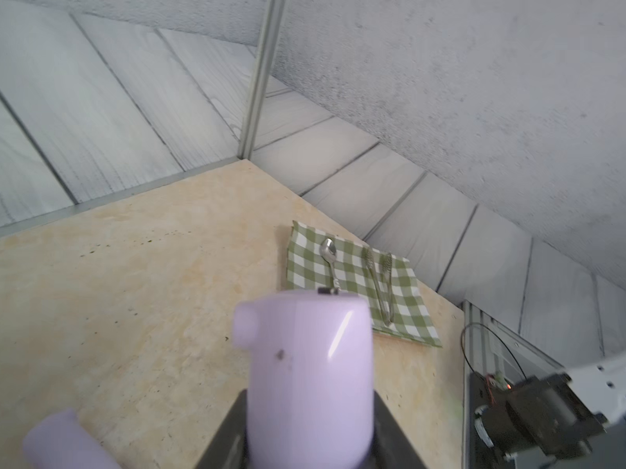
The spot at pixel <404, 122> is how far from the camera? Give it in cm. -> 60.1 centimetres.
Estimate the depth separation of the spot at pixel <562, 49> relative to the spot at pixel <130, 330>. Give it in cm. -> 13.9 centimetres.
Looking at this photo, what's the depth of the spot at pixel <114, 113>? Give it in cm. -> 42.4 centimetres.
